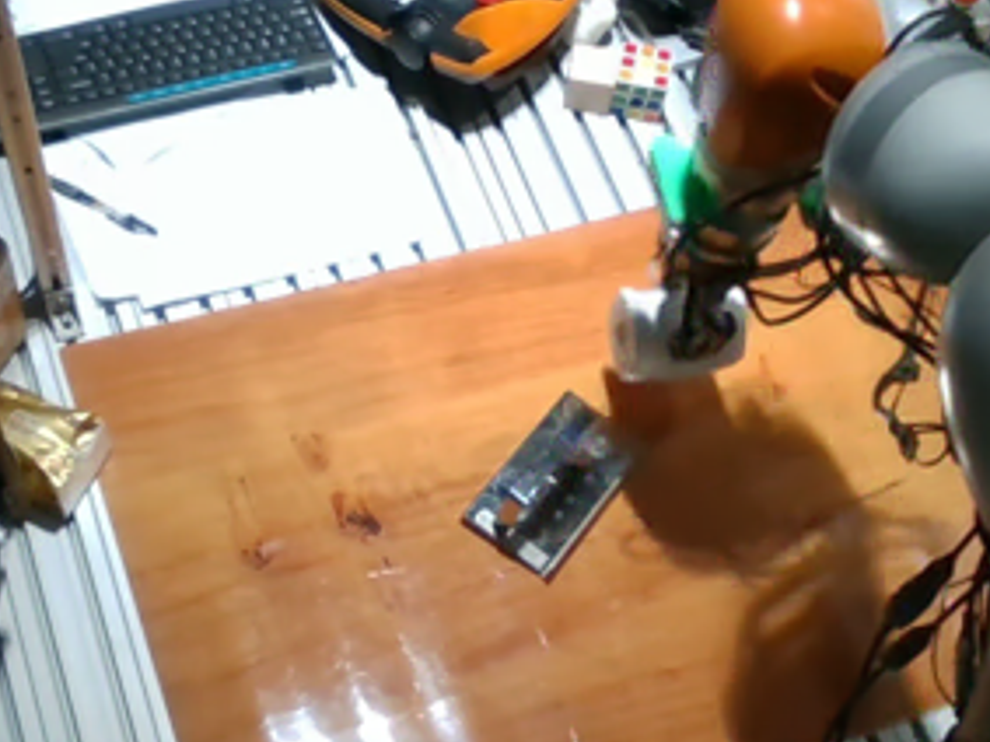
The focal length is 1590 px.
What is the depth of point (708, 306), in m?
1.364
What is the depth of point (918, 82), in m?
0.950
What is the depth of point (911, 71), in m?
0.961
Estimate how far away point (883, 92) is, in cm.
96.3
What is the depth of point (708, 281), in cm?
133.9
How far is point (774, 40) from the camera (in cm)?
106.6
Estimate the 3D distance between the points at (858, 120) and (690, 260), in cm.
36.1
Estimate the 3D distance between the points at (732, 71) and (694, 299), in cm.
31.1
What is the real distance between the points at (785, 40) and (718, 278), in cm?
29.5
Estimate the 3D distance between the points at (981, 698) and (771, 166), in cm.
42.6
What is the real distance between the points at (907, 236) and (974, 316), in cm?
15.2
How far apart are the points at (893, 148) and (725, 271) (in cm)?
38.9
